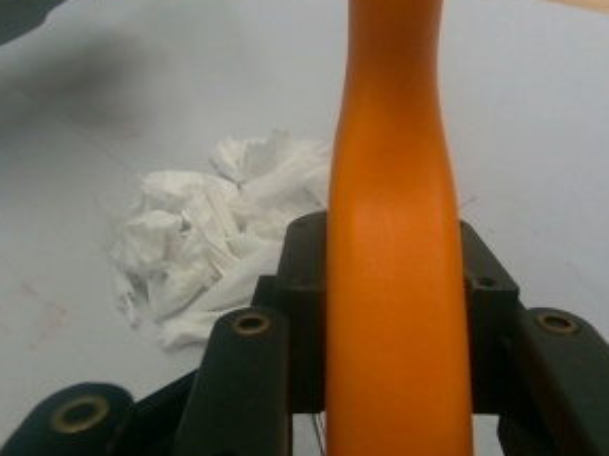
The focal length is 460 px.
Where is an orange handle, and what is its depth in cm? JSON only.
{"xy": [399, 435], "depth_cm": 6.6}
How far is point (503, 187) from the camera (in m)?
0.253
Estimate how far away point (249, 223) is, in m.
0.238
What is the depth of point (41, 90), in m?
0.389
